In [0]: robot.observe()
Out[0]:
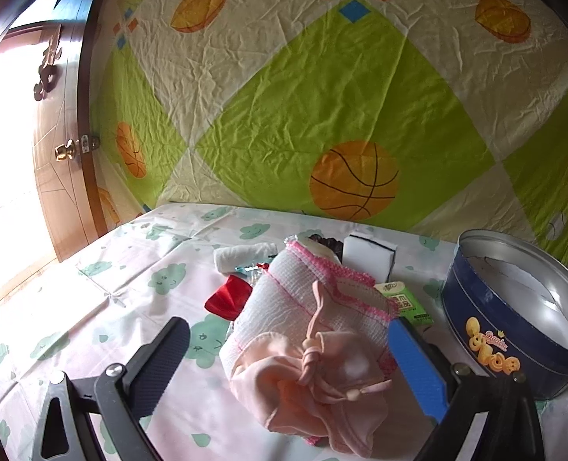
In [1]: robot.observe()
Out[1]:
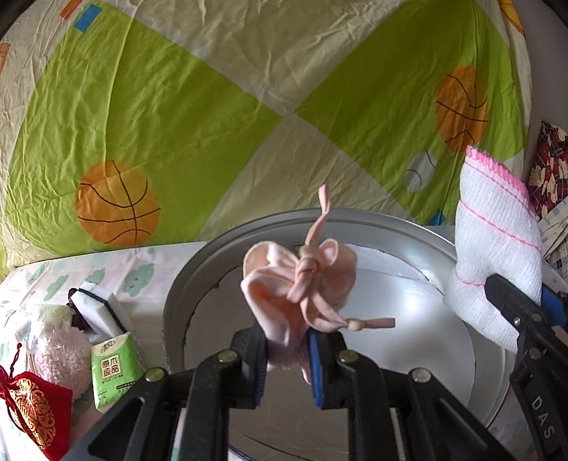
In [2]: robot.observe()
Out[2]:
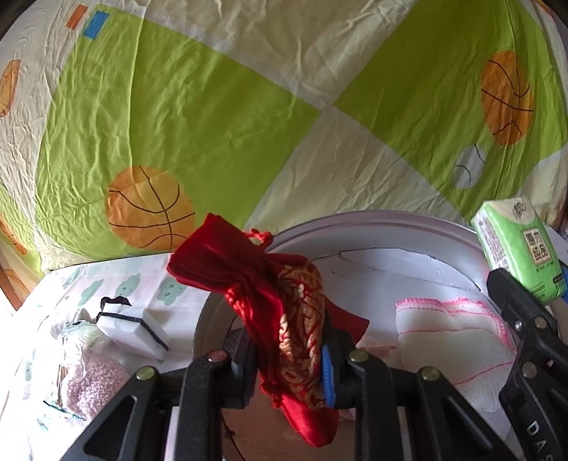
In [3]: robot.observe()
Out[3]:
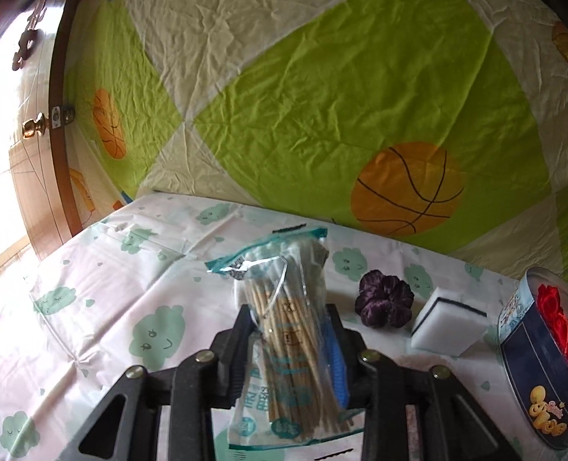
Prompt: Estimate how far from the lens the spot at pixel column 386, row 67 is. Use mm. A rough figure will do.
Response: 200 millimeters

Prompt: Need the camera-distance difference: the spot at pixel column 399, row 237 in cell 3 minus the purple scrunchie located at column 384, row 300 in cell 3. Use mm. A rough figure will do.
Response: 137 millimeters

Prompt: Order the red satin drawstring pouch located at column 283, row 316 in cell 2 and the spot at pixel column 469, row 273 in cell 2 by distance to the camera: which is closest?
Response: the red satin drawstring pouch located at column 283, row 316 in cell 2

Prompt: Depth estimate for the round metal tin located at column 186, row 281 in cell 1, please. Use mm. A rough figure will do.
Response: 182 millimeters

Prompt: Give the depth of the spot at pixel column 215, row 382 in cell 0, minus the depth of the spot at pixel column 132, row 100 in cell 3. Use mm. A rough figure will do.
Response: -158 millimeters

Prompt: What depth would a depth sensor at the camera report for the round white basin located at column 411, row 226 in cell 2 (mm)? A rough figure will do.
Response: 232 millimeters

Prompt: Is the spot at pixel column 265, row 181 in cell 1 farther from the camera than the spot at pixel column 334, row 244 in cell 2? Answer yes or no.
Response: yes

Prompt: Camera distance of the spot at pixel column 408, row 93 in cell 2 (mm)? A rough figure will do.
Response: 227 millimeters

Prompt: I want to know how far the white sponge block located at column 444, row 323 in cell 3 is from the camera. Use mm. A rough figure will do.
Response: 146 millimeters

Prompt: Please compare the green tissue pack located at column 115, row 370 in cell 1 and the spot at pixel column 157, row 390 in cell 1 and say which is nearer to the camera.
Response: the spot at pixel column 157, row 390 in cell 1

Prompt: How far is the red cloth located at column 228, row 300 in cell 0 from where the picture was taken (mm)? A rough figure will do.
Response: 176 millimeters

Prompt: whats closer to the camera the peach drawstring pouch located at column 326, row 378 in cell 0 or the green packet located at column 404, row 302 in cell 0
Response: the peach drawstring pouch

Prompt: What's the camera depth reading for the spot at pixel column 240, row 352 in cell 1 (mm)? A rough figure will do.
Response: 78 millimeters

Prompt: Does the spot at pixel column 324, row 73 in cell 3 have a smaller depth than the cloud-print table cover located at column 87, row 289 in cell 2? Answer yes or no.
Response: yes

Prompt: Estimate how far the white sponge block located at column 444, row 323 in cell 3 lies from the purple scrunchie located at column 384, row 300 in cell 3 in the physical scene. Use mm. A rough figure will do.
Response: 58 millimeters

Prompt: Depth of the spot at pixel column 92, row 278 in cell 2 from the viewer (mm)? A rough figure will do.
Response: 333 millimeters

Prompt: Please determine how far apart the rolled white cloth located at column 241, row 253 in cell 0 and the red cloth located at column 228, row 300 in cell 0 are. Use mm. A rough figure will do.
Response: 111 millimeters

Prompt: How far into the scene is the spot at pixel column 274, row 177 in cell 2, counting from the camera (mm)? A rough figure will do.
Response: 288 millimeters

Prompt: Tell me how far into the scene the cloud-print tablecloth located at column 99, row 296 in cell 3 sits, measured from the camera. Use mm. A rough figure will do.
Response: 185 millimeters

